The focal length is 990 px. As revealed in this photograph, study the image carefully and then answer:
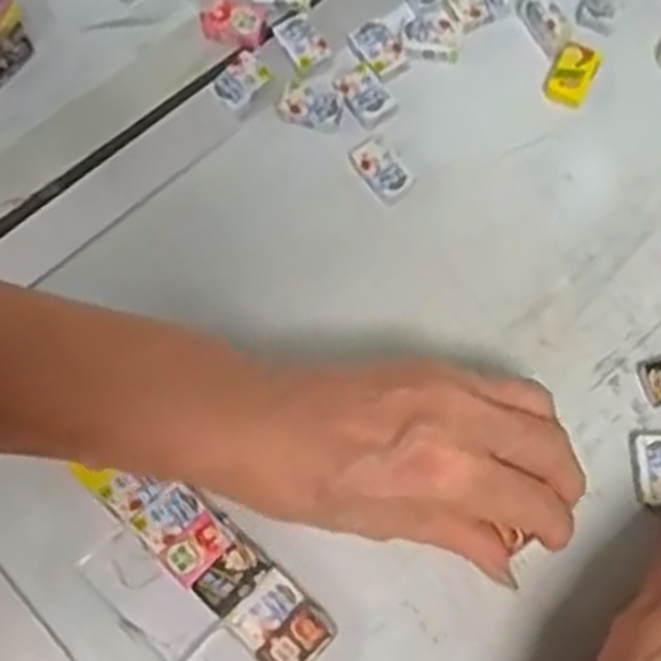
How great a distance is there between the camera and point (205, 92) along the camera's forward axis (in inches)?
17.04

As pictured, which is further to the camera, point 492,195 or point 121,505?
point 492,195

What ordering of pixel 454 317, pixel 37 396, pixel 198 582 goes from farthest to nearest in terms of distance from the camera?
pixel 454 317 > pixel 198 582 > pixel 37 396

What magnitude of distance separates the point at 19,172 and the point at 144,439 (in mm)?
178

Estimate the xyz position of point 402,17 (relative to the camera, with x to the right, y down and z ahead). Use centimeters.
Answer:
(3.2, -13.6, 44.3)

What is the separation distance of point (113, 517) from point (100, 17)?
223 mm

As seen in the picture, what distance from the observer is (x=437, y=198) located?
41.7 centimetres

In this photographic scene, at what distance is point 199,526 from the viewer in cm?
36.5

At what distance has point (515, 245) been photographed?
413 mm

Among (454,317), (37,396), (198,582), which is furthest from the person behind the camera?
(454,317)

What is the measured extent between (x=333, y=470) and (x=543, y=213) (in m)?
0.173

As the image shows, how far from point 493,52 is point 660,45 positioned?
0.244 ft

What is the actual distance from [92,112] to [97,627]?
0.216 m

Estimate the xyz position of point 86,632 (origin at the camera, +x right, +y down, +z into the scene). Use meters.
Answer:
(-0.089, 0.111, 0.360)

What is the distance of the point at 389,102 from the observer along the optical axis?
16.90 inches

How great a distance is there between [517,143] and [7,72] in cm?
22.1

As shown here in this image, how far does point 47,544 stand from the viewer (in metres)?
0.371

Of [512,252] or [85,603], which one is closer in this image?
[85,603]

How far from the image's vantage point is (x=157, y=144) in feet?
1.412

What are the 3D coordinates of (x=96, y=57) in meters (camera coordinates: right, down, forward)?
(-0.101, -0.118, 0.447)

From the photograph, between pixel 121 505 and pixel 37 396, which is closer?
pixel 37 396

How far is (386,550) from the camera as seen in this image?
1.209 feet

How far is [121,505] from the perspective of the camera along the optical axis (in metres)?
0.366
